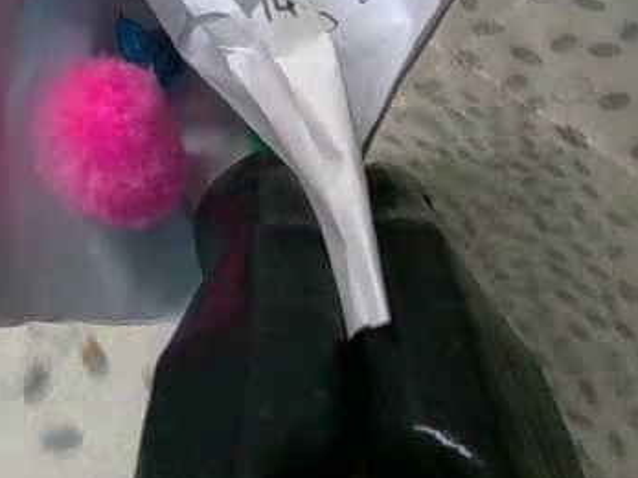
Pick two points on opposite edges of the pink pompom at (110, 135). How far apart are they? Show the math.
Physical span ~ 2.3 cm
Endpoints: (110, 57), (110, 225)
Span in pixels = 225 - 57 = 168 px
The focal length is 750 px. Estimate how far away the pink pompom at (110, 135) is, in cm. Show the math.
Depth = focal length * physical span / span in pixels = 750 * 2.3 / 168 = 10.3 cm
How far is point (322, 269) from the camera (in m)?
0.066
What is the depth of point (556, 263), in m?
0.168
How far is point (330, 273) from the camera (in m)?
0.066
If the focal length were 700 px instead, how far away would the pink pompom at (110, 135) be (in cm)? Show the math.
Depth = focal length * physical span / span in pixels = 700 * 2.3 / 168 = 9.6 cm
